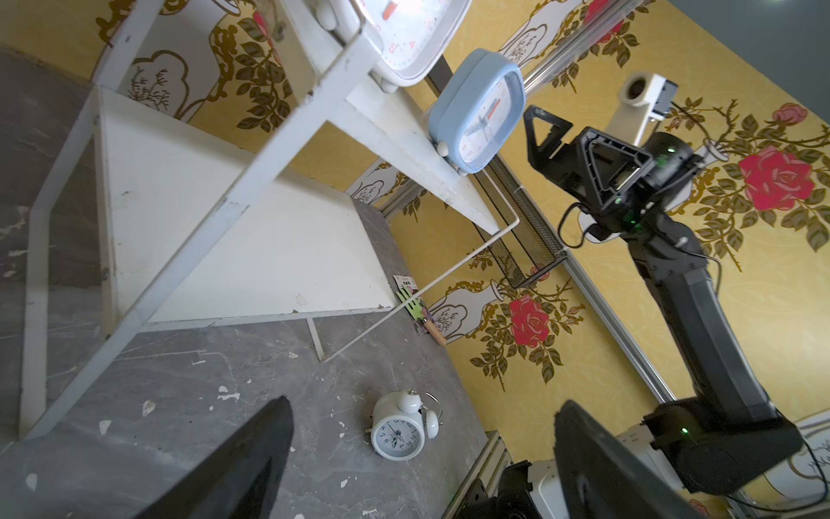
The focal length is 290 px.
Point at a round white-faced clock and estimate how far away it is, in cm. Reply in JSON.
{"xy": [404, 422], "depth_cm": 43.2}
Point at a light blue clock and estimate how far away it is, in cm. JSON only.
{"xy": [480, 105], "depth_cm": 23.9}
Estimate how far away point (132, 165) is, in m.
0.213
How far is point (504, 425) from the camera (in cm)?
79.5
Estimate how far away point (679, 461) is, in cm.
34.1
